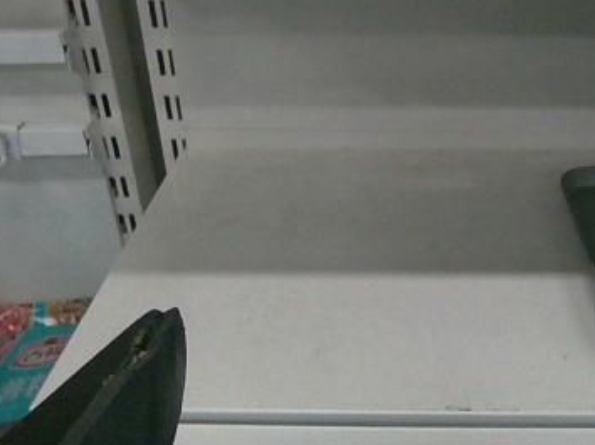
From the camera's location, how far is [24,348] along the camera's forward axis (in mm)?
781

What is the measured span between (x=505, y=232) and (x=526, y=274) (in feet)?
0.19

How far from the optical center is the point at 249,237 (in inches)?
22.79

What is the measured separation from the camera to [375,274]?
0.52 m

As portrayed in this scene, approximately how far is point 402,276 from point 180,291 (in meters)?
0.17

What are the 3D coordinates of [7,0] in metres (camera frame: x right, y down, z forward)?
(-0.256, -0.199, 0.634)

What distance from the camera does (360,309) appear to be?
0.49m

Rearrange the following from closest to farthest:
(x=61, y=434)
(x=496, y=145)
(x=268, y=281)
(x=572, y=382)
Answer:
(x=61, y=434), (x=572, y=382), (x=268, y=281), (x=496, y=145)

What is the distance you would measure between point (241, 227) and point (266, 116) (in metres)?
0.15

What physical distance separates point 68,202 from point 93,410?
28.16 inches

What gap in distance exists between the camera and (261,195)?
0.63m

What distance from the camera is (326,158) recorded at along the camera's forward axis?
0.68 metres

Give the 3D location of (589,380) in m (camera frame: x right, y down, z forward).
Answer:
(0.182, 0.100, 0.412)

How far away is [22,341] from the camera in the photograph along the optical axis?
0.79 m

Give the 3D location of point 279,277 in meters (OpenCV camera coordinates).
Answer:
(-0.012, 0.042, 0.531)

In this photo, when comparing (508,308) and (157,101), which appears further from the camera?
(157,101)

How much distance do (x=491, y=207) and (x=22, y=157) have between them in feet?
1.51

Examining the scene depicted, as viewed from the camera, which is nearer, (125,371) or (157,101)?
(125,371)

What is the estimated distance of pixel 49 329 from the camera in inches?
31.45

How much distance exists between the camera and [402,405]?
41.3 centimetres

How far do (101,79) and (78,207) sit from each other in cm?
15.2

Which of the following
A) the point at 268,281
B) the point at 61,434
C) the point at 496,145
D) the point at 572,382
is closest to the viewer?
the point at 61,434
